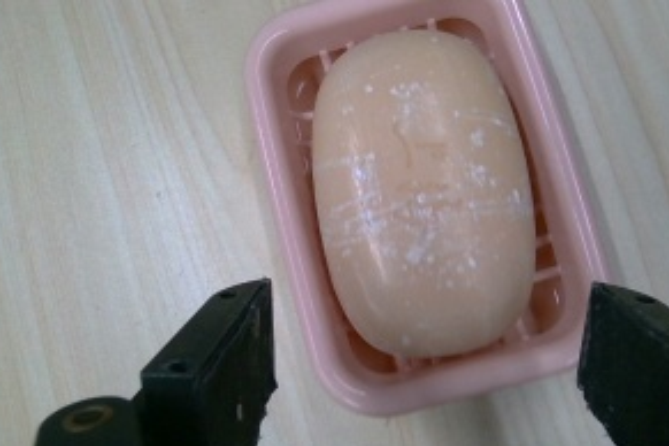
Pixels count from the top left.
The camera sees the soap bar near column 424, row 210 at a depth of 125 mm.
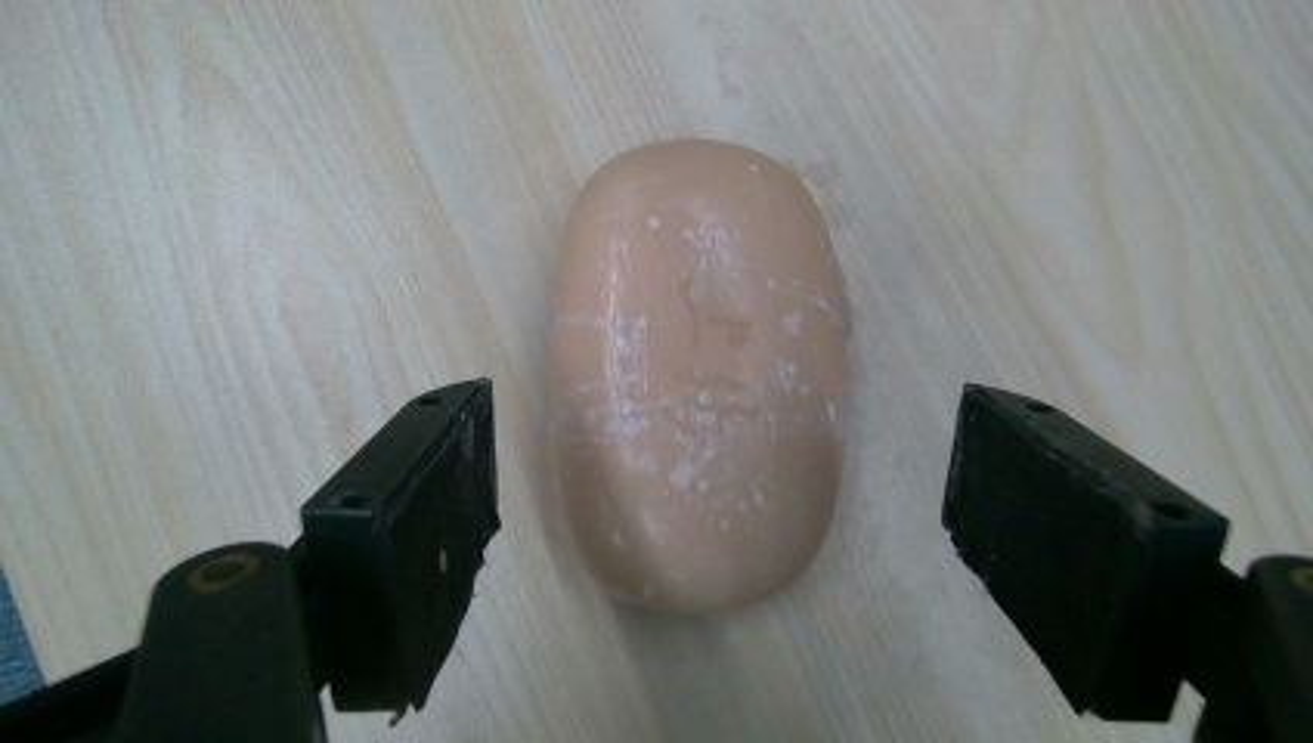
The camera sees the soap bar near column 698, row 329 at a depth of 121 mm.
